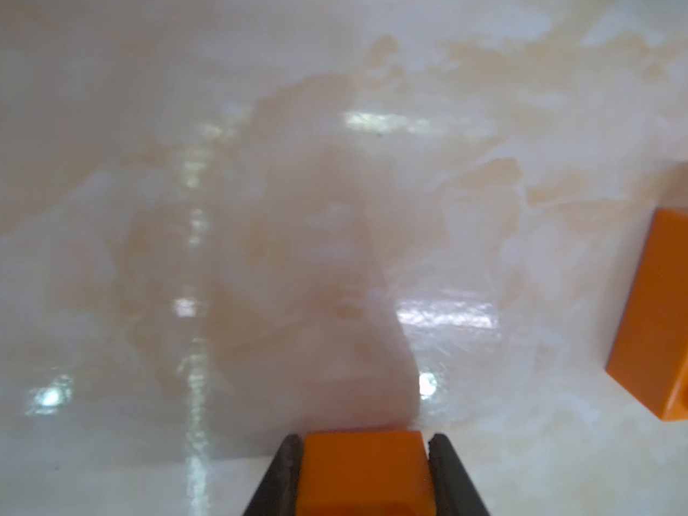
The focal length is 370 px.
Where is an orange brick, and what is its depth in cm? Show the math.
Location: (366, 511)
Endpoints: (296, 504), (434, 504)
Span in pixels = 434 - 296 = 138 px
Actual span ≈ 2.9 cm
Distance from the camera = focal length · actual span / span in pixels = 370 · 2.9 / 138 = 7.8 cm
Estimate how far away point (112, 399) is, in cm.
8.6
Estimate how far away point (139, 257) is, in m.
0.077
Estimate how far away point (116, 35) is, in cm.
6.4
